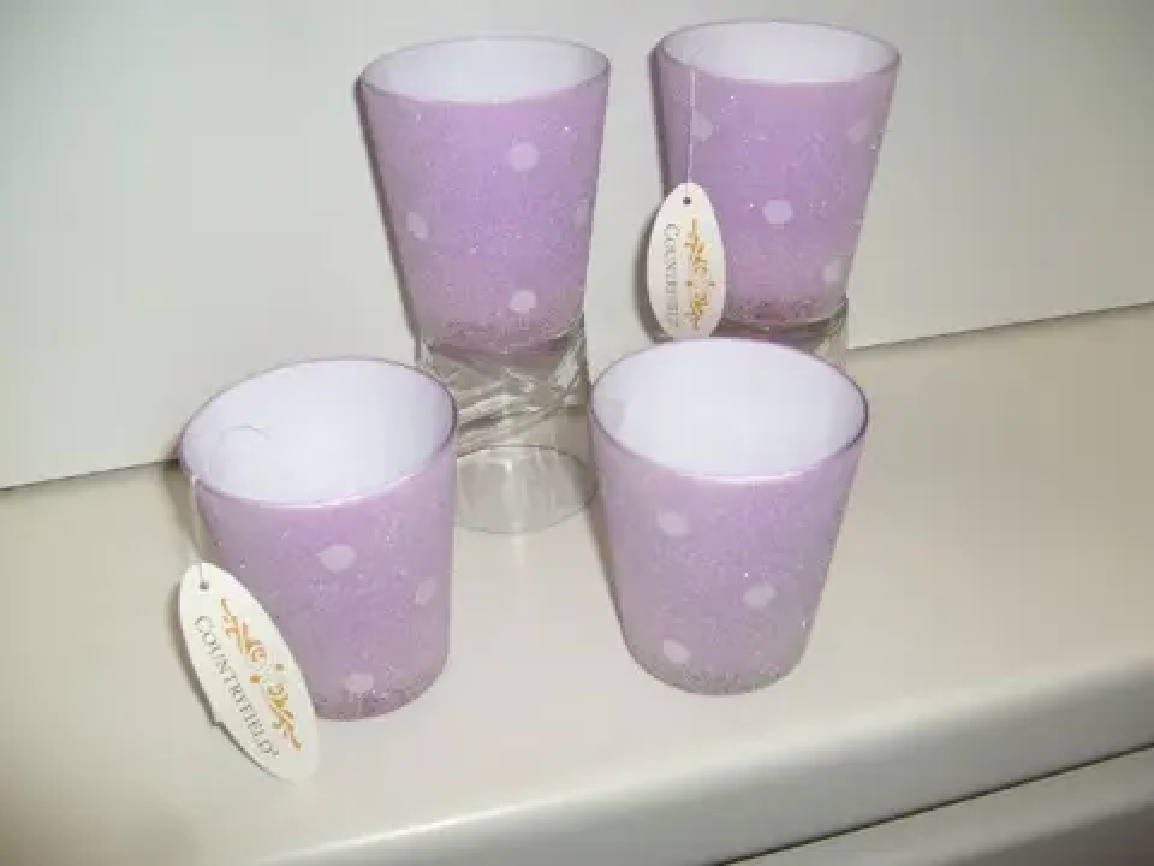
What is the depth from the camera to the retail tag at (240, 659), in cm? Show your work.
Opposite edges: (200, 560), (294, 782)
Real size parallel to the image plane ~ 6.1 cm
Size in pixels = sqrt((294 - 200)**2 + (782 - 560)**2) = 241 px
Focal length ~ 1230 px
Depth = focal length * real size / size in pixels = 1230 * 6.1 / 241 = 31.1 cm
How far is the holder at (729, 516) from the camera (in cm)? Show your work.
Opposite edges: (729, 338), (729, 694)
Real size parallel to the image plane ~ 9.9 cm
Size in pixels = 694 - 338 = 356 px
Depth = focal length * real size / size in pixels = 1230 * 9.9 / 356 = 34.2 cm
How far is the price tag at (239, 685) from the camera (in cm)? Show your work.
Opposite edges: (191, 564), (300, 781)
Real size parallel to the image plane ~ 6.2 cm
Size in pixels = sqrt((300 - 191)**2 + (781 - 564)**2) = 243 px
Depth = focal length * real size / size in pixels = 1230 * 6.2 / 243 = 31.4 cm
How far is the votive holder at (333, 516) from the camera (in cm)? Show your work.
Opposite edges: (325, 361), (327, 719)
Real size parallel to the image plane ~ 9.9 cm
Size in pixels = sqrt((327 - 325)**2 + (719 - 361)**2) = 358 px
Depth = focal length * real size / size in pixels = 1230 * 9.9 / 358 = 34.0 cm
